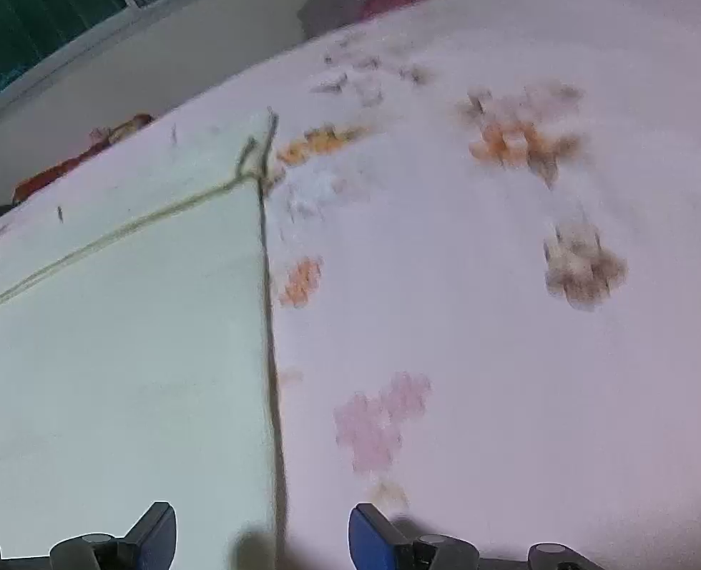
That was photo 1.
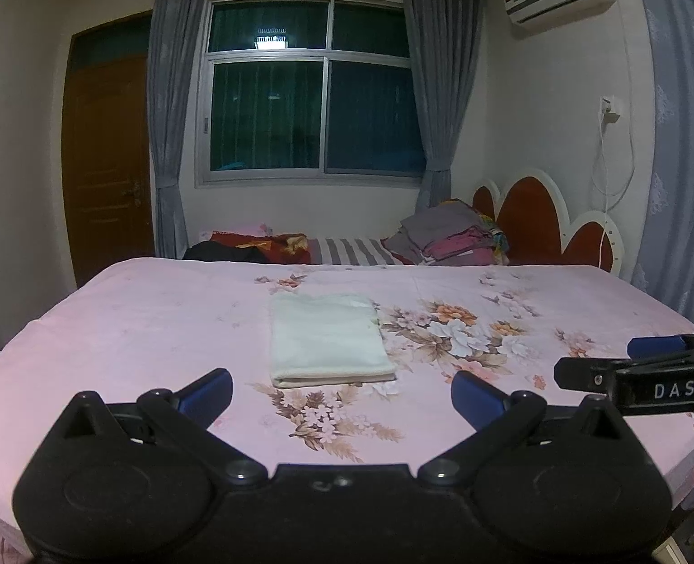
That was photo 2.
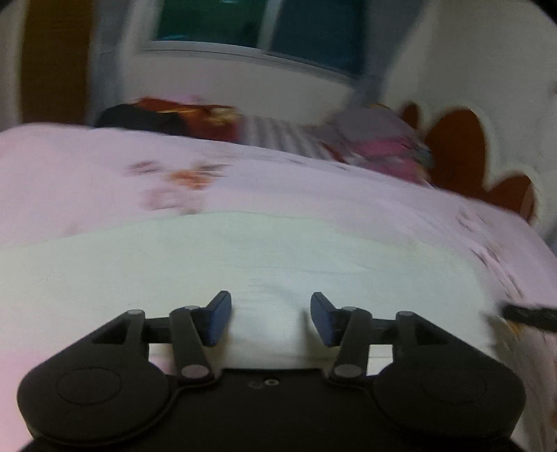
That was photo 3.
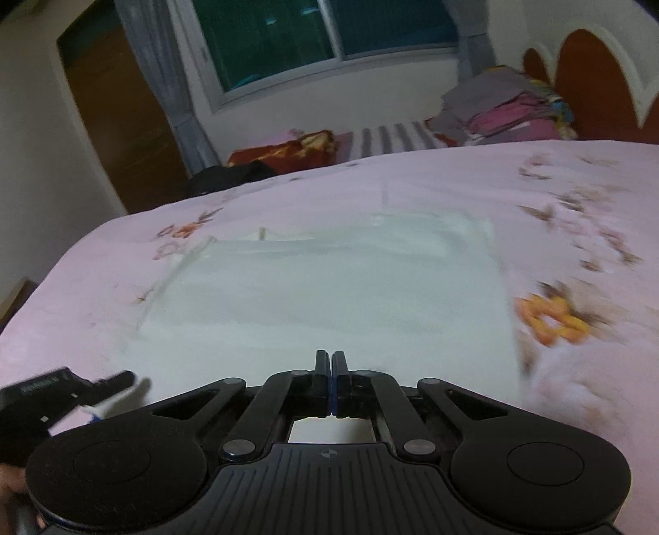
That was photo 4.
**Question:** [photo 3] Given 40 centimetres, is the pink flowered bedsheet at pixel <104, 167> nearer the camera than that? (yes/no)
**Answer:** yes

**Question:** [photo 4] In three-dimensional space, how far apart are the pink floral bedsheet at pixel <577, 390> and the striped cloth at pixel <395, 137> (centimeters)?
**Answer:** 153

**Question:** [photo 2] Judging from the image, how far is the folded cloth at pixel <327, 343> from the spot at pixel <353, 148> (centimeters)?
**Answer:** 204

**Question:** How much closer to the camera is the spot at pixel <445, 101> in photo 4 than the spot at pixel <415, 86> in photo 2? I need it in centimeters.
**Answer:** 74

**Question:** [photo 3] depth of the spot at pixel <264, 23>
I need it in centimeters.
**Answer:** 130

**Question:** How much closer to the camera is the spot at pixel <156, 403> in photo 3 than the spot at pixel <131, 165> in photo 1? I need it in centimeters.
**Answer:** 57

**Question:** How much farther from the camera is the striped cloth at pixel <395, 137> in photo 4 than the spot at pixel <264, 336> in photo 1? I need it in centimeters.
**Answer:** 117

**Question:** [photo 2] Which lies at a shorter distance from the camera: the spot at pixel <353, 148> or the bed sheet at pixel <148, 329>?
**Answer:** bed sheet at pixel <148, 329>

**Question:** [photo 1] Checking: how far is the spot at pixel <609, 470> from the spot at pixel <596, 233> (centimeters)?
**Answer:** 12

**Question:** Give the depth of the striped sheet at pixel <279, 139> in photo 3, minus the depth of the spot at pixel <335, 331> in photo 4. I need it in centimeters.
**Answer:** 114

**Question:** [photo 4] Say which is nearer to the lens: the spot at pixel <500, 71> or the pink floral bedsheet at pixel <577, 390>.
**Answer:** pink floral bedsheet at pixel <577, 390>

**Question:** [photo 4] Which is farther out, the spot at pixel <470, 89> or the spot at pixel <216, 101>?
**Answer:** spot at pixel <216, 101>

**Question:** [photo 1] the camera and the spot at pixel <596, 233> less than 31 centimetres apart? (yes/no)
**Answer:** yes

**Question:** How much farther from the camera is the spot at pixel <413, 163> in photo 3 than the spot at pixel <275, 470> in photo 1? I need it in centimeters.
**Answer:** 109

